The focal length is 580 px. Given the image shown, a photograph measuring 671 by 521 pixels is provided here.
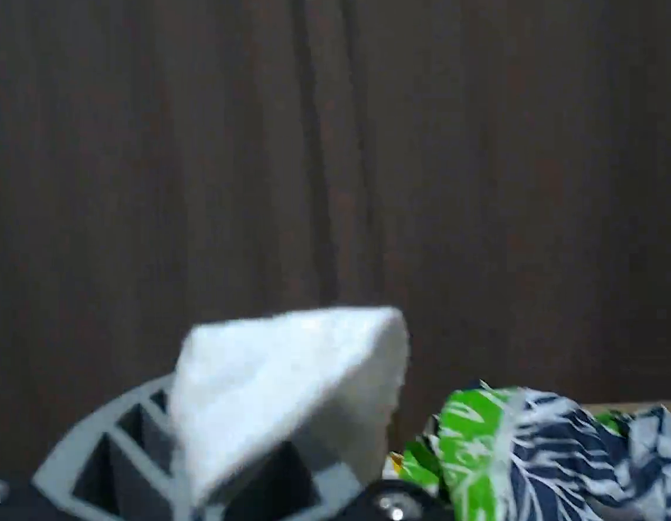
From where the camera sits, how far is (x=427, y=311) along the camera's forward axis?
41.87 inches

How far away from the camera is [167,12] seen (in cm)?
101.3

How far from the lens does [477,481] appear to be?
31.4 cm

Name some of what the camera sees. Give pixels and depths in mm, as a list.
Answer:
- small white garment (277, 388): 96 mm

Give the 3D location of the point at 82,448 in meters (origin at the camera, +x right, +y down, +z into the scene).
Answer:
(-0.037, 0.030, 0.082)

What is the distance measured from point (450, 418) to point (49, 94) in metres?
1.069

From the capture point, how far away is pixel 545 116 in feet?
3.165

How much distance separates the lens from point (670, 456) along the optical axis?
0.976 ft

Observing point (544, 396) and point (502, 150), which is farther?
point (502, 150)

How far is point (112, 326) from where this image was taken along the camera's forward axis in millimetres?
1189

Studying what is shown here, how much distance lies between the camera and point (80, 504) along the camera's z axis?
7.1cm

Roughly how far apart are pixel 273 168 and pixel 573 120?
1.642ft

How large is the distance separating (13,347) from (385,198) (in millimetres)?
951

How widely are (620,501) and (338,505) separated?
0.872 feet

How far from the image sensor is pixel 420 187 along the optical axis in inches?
39.77

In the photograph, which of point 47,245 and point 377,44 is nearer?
point 377,44

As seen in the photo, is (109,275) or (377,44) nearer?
(377,44)

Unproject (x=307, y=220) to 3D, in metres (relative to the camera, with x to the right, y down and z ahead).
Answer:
(-0.042, -0.070, 1.044)
